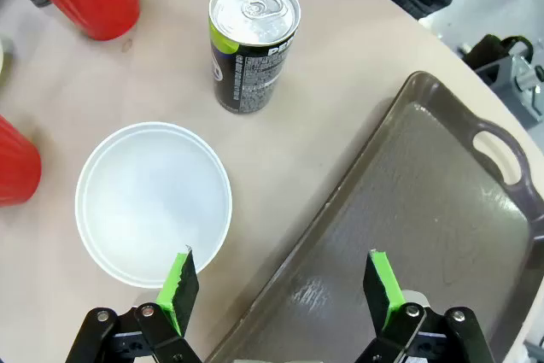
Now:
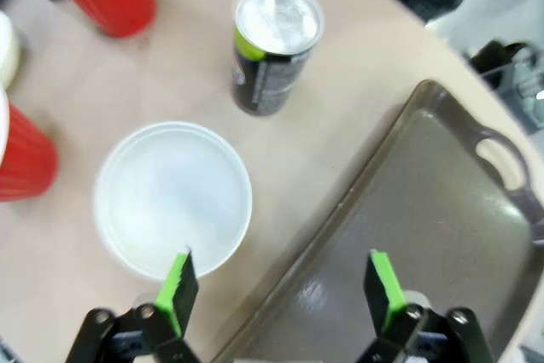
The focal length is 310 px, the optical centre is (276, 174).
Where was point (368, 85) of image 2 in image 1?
[356, 80]
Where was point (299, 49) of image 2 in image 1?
[275, 39]
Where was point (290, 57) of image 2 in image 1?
[267, 48]
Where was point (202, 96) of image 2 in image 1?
[185, 96]
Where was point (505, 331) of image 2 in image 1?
[508, 331]
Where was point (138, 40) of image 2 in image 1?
[121, 43]
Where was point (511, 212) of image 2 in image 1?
[510, 207]
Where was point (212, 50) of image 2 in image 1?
[194, 49]
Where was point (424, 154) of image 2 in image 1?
[417, 149]
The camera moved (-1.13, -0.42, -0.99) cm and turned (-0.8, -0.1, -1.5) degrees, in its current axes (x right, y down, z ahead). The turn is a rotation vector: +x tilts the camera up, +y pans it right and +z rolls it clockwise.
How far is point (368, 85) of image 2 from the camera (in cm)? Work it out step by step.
In image 1: (356, 80)
Lens distortion: too large to triangulate
Depth by eye ≈ 29.1 cm
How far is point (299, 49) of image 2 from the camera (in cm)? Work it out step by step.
In image 1: (275, 39)
Lens distortion: too large to triangulate
Depth by eye ≈ 16.3 cm
